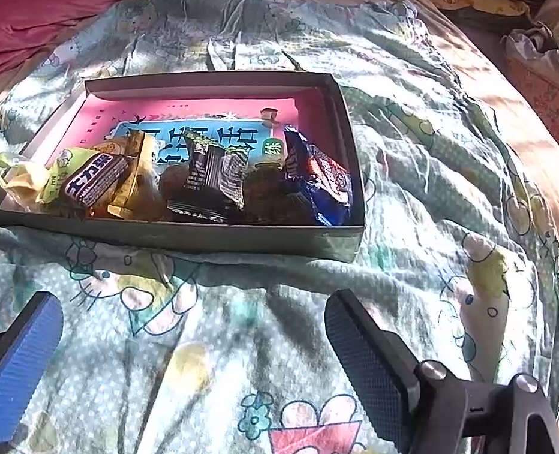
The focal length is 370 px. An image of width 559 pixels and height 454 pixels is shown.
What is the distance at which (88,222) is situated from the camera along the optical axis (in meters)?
0.235

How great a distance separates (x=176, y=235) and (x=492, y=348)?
0.238 metres

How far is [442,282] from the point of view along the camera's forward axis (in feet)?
0.820

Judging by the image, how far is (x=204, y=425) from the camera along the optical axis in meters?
0.187

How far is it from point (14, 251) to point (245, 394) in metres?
0.212

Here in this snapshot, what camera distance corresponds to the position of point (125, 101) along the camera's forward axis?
0.391m

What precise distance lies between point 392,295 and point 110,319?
187 mm

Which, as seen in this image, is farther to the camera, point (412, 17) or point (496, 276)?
point (412, 17)

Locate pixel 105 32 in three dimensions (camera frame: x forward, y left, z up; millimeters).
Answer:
(577, 320, 376)

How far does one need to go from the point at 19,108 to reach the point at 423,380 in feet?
1.619

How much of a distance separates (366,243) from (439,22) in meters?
0.704

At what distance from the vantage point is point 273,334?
9.01 inches

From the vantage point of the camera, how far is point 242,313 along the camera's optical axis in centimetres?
24.0

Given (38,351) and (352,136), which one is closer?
(38,351)

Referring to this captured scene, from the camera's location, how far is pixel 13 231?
24.0 cm

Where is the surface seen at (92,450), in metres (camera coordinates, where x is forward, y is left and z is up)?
(0.171, 0.102, -0.139)

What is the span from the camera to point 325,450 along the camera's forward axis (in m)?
0.180

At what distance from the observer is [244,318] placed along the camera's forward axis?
0.779 ft

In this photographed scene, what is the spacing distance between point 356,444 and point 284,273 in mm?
126

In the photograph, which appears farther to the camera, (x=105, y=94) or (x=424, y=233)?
(x=105, y=94)

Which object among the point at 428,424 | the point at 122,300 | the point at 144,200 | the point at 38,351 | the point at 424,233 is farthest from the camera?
the point at 424,233

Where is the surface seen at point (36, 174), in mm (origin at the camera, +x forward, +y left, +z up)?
(239, 187, 39)

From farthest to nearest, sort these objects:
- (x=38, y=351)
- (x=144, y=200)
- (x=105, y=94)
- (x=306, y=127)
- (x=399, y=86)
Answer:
(x=399, y=86) → (x=105, y=94) → (x=306, y=127) → (x=144, y=200) → (x=38, y=351)
